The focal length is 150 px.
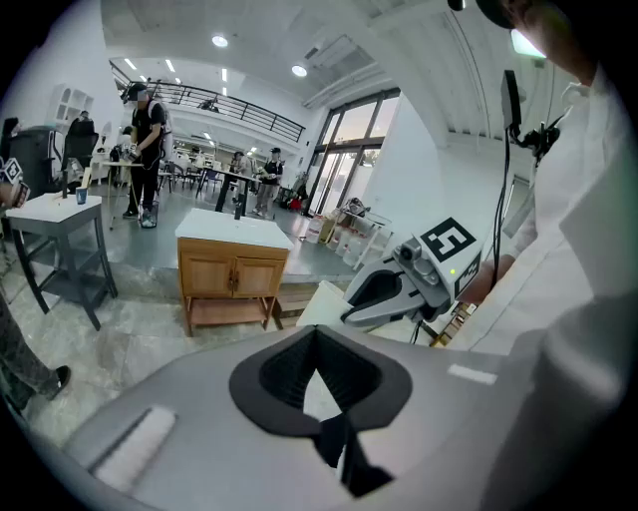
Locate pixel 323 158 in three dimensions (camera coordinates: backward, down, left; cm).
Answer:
(-440.5, -312.5, -17.5)

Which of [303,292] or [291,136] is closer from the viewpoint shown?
[303,292]

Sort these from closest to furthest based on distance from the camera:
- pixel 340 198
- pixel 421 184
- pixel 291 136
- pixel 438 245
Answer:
pixel 438 245, pixel 421 184, pixel 340 198, pixel 291 136

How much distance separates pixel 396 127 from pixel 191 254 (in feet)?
12.188

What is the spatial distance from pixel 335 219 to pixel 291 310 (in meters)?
2.049

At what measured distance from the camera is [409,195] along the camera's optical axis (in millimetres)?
2185

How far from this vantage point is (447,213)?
1745 millimetres

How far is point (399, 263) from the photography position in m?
0.198

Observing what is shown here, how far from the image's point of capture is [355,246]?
2.245 m

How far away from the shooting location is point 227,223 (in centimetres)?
82.0

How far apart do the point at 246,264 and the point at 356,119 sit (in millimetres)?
5101

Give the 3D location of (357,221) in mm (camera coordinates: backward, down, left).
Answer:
(-2798, -638, -753)

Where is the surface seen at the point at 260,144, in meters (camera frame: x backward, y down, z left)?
(-4.817, -4.226, 2.199)

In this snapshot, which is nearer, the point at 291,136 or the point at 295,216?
the point at 295,216

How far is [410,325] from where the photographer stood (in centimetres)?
189.3

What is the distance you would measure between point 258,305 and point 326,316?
3.730ft

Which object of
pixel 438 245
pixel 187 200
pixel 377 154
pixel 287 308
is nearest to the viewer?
pixel 438 245

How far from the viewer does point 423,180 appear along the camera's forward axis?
6.530 ft

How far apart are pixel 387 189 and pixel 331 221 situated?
119.6cm

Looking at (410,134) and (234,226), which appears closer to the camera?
(234,226)

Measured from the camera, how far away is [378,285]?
21.1cm

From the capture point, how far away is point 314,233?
104.86 inches

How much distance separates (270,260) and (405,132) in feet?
10.816
